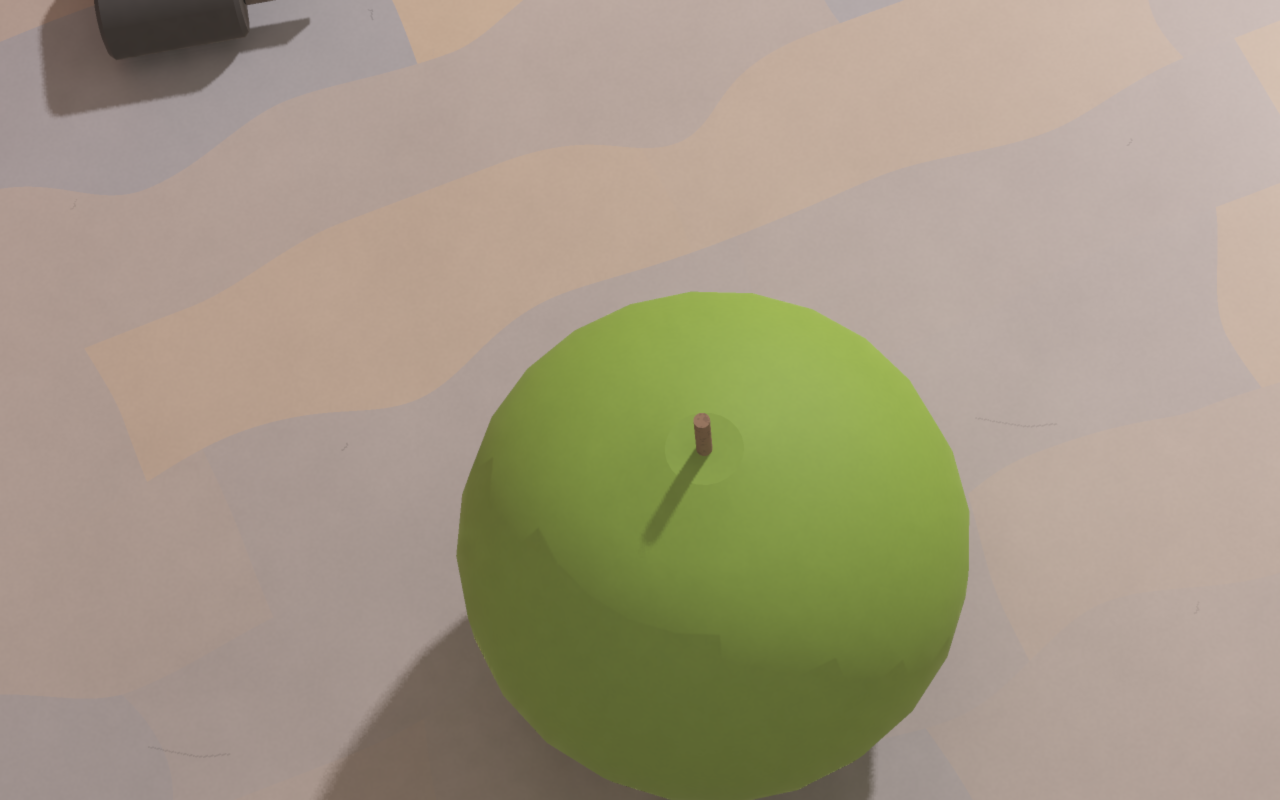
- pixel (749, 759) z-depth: 0.43m
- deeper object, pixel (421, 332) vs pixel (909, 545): pixel (421, 332)
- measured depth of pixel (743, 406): 0.42m
